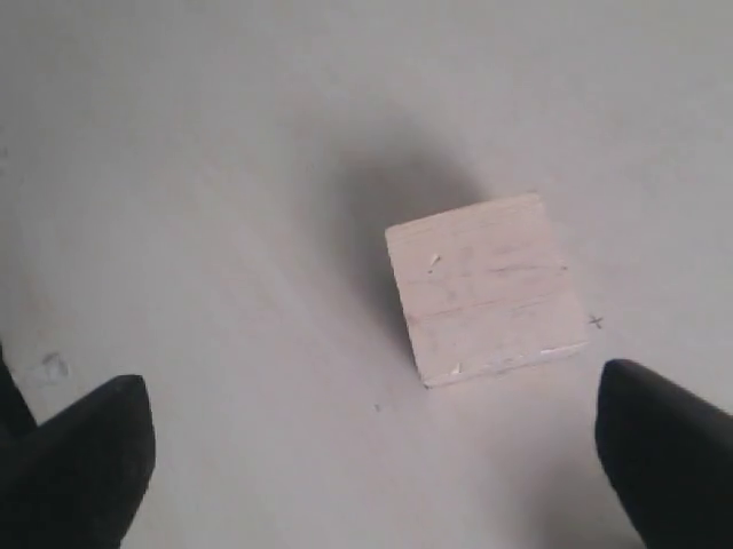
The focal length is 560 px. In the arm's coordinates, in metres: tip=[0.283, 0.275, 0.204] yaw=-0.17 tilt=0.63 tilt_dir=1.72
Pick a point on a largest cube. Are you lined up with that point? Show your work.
Largest cube: at (481, 287)
Going straight down, the gripper lands at: (441, 397)
Error right in the picture ≈ 0.025 m
Error up in the picture ≈ 0.053 m
Picture right, in the arm's axes = (cos(yaw), sin(yaw)) = (cos(-0.17), sin(-0.17)) = (0.986, -0.169)
Picture up, in the arm's axes = (-sin(yaw), cos(yaw)) = (0.169, 0.986)
Move = error right × picture right + error up × picture up = 0.025 × (0.986, -0.169) + 0.053 × (0.169, 0.986) = (0.034, 0.048) m
Target = tip + move = (0.283, 0.275) + (0.034, 0.048) = (0.317, 0.323) m
Length of the move = √(0.034² + 0.048²) = 0.059 m
Lined up (within 0.02 m)? 0.059 ≥ 0.02, so no
